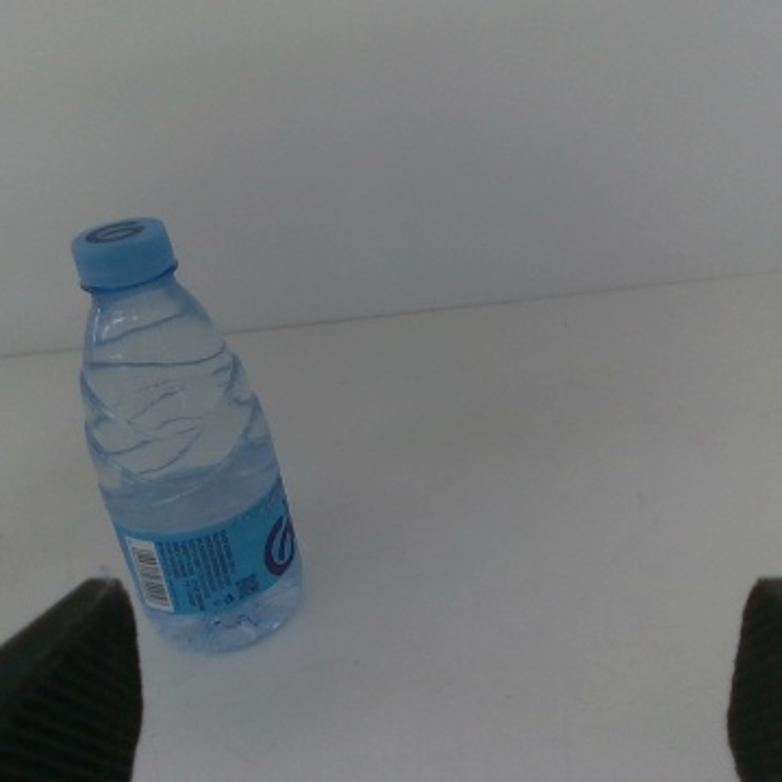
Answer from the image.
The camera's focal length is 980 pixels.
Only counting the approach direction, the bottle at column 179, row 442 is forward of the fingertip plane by 21.2 centimetres.
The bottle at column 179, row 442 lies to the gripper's left.
